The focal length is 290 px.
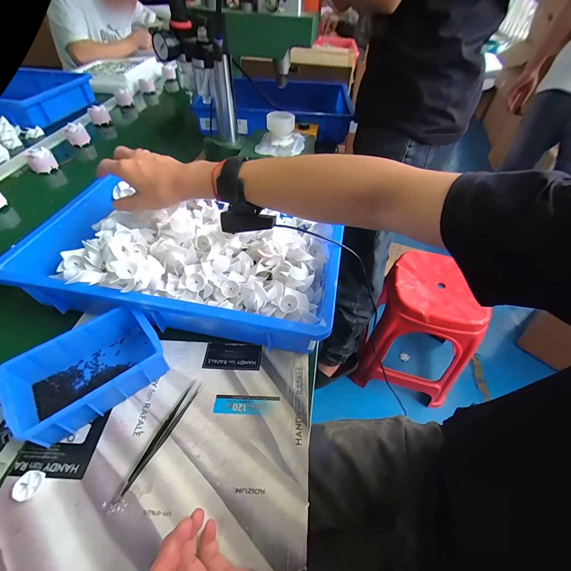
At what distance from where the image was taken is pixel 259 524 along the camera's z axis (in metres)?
0.271

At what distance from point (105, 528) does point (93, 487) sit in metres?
0.039

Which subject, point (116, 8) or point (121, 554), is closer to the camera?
point (121, 554)

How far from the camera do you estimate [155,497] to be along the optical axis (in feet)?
0.932

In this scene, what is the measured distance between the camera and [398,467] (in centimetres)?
40.8

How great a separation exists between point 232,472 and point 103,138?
3.183ft

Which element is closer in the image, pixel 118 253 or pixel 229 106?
pixel 118 253

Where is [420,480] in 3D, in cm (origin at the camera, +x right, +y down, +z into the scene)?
(18.4, 26.5, 39.3)

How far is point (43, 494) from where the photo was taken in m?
0.283

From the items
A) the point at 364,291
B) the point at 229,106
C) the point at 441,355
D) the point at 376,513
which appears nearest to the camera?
the point at 376,513

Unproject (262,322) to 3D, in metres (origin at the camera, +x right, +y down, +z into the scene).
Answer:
(-0.026, 0.042, 0.331)

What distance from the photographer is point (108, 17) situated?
1.386 m

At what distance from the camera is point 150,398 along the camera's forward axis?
0.348 metres

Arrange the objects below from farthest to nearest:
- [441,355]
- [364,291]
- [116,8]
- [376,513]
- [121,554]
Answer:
[116,8] → [441,355] → [364,291] → [376,513] → [121,554]

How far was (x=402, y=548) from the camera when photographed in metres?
0.367

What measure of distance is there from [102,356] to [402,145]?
696mm

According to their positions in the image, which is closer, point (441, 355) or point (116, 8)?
point (441, 355)

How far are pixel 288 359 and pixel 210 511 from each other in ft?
0.575

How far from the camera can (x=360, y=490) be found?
0.401 metres

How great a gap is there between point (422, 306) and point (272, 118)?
24.72 inches

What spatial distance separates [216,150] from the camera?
68.8 centimetres

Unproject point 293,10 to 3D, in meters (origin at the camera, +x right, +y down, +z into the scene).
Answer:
(0.014, -0.455, 0.490)

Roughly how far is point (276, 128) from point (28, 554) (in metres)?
0.723
